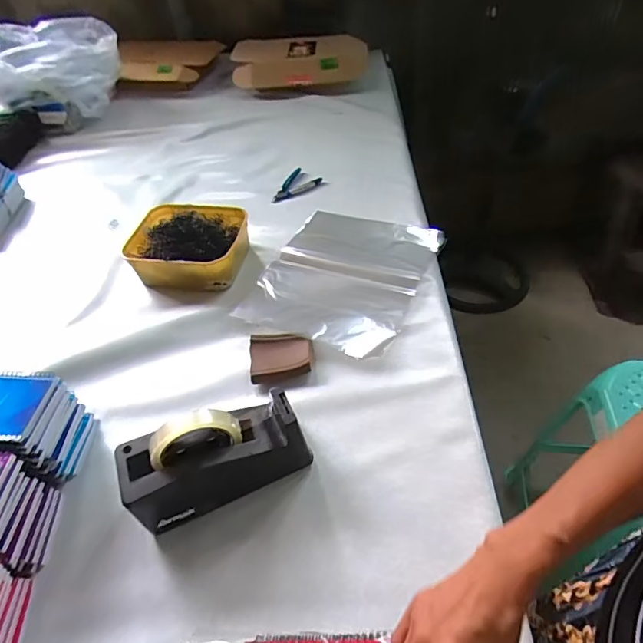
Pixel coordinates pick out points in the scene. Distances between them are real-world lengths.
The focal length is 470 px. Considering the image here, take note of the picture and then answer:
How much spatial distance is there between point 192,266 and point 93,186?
581 mm

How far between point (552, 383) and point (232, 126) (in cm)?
141.8

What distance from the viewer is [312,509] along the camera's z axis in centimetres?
54.5

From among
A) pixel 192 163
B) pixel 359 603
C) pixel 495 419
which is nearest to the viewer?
pixel 359 603

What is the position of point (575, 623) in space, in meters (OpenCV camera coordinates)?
(0.238, 0.284, 0.440)

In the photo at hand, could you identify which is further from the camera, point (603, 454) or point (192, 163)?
point (192, 163)

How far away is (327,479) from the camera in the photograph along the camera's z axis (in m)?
0.567

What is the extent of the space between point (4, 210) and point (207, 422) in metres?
0.831

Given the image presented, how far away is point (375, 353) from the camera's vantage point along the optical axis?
663 mm

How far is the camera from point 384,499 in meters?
0.543

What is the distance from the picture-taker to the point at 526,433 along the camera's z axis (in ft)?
5.129

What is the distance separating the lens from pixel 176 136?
125.2cm

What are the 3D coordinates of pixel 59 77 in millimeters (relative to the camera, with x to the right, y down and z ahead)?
(-690, -643, 1232)

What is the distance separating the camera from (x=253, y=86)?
1.365 meters

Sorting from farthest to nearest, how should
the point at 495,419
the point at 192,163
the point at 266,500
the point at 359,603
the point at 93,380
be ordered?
the point at 495,419, the point at 192,163, the point at 93,380, the point at 266,500, the point at 359,603

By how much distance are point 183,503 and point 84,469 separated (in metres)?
0.184

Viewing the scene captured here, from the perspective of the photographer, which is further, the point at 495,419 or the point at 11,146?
the point at 495,419

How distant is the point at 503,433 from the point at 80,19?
1761mm

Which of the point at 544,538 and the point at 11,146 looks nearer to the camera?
the point at 544,538

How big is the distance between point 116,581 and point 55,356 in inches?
15.93

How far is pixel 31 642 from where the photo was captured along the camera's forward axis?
0.475 metres

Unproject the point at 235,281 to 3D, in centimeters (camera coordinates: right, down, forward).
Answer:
(-14.6, -6.9, 80.0)

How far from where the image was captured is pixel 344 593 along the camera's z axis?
48.1 centimetres
